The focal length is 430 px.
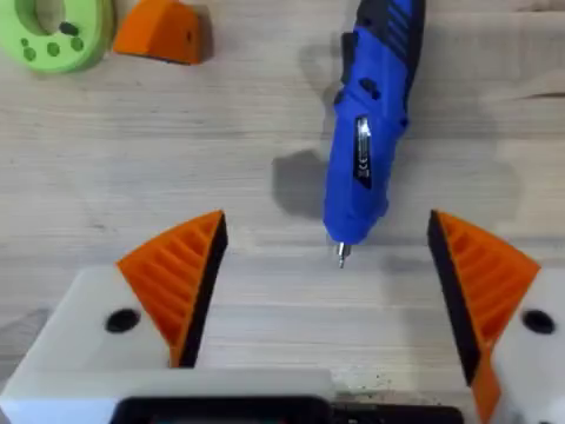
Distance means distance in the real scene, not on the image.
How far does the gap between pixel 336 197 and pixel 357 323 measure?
0.132 m

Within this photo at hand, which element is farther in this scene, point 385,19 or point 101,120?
point 101,120

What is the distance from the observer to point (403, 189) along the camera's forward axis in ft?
1.114

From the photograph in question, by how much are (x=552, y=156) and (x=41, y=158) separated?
0.413 meters

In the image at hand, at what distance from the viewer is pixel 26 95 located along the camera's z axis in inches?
14.35

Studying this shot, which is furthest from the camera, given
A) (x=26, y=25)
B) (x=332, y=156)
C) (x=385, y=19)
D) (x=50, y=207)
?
(x=50, y=207)

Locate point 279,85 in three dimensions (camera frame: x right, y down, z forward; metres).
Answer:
(-0.002, -0.098, 0.332)

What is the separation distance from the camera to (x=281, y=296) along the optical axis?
38.1 centimetres

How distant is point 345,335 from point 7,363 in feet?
1.068

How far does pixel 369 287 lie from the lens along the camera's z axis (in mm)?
367

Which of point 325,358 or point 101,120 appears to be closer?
point 101,120

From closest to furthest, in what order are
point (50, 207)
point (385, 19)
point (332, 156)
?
point (385, 19)
point (332, 156)
point (50, 207)

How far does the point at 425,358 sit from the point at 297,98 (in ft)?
0.831

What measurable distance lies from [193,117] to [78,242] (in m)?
0.154

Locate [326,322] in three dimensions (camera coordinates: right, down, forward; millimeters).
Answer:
(40, 98, 382)

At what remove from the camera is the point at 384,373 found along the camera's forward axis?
0.388 m

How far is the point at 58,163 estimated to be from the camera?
0.377 metres

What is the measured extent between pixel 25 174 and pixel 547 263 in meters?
0.443

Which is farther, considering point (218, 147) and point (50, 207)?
point (50, 207)

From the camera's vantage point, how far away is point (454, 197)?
0.335 metres

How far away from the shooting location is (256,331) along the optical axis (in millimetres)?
395

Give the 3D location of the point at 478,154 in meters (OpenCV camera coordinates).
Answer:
(0.153, -0.045, 0.323)

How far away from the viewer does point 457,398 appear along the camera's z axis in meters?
0.384
